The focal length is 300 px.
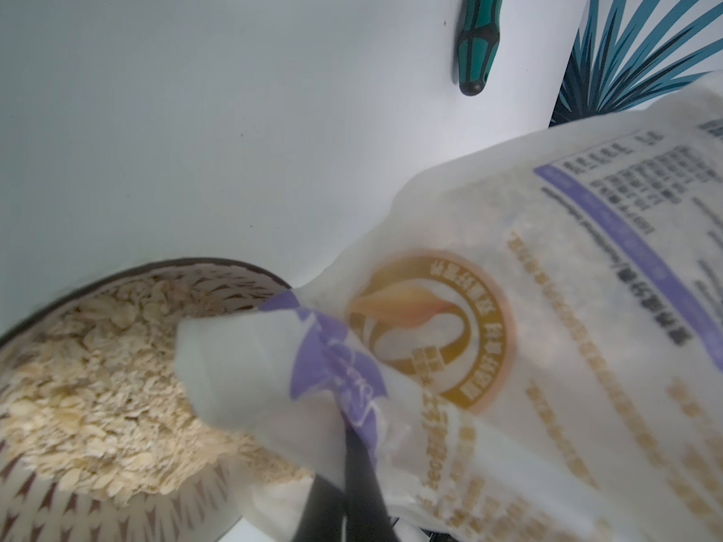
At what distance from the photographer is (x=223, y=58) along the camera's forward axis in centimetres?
12.2

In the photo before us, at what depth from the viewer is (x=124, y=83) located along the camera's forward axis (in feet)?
0.328

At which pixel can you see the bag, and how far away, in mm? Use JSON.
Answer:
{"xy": [567, 305], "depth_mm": 72}

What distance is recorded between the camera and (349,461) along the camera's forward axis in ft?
0.253

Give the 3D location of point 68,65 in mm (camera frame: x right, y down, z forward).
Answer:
(-92, -60, 88)

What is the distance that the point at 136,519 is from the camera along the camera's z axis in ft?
0.367

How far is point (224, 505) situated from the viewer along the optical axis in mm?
128

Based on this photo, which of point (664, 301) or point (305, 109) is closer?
point (664, 301)

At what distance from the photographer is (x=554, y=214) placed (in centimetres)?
7.9

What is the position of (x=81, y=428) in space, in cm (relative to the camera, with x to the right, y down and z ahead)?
(-10.3, 5.4, 10.4)

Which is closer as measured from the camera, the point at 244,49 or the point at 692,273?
the point at 692,273

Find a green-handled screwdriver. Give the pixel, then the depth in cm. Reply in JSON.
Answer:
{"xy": [474, 51], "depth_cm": 24.2}

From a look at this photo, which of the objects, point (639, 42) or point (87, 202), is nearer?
point (87, 202)

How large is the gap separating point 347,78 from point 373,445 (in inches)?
6.94

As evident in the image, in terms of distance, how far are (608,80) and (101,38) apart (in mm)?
679

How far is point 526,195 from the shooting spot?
0.084m

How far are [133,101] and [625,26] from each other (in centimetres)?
70.2

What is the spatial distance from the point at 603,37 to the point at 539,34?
237 mm

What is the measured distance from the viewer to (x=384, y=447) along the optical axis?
0.081 metres
